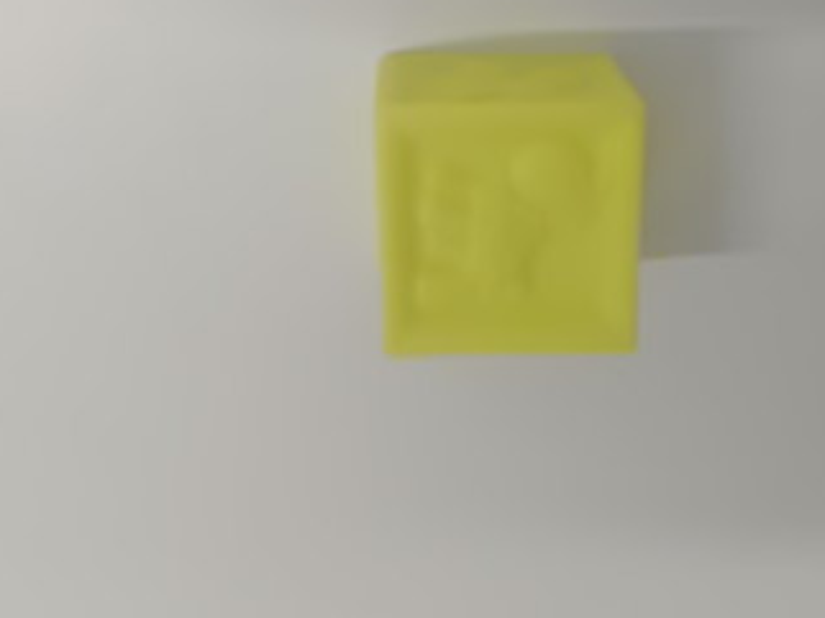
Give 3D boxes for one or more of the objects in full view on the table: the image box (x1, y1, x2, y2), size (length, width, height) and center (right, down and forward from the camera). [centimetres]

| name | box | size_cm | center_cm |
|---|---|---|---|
| yellow cube block | [377, 51, 643, 354] | [5.5, 5.2, 5.3] | [2.0, -2.7, 28.4] |

